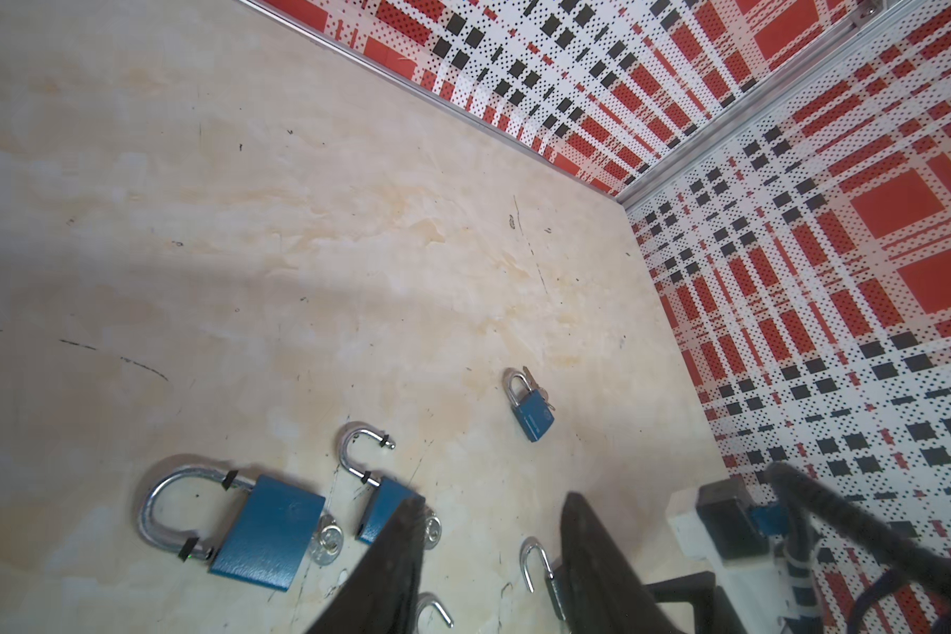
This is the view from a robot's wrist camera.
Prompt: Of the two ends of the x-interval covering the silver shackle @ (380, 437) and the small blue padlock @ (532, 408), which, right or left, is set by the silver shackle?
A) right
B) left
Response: B) left

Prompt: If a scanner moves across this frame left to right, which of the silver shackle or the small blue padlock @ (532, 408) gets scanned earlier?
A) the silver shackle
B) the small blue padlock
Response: A) the silver shackle

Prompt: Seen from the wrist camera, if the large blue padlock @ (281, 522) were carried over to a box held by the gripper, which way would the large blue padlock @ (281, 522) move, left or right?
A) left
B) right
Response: B) right

